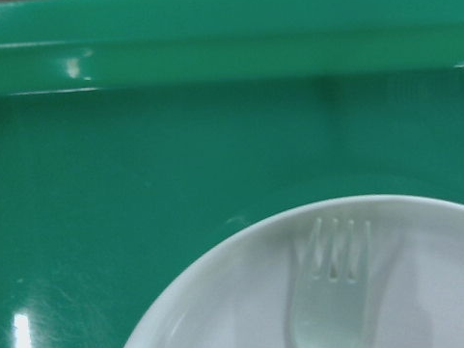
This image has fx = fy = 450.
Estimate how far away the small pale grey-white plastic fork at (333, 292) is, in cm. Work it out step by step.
Actual span ≈ 2.4 cm
Endpoints: (295, 290), (366, 294)
Apparent span = sqrt((366 - 295)^2 + (294 - 290)^2) = 71 px
Depth = focal length * actual span / apparent span = 450 * 2.4 / 71 = 15.2 cm
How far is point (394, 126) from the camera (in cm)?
15.9
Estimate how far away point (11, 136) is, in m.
0.161
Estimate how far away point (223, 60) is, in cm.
14.3
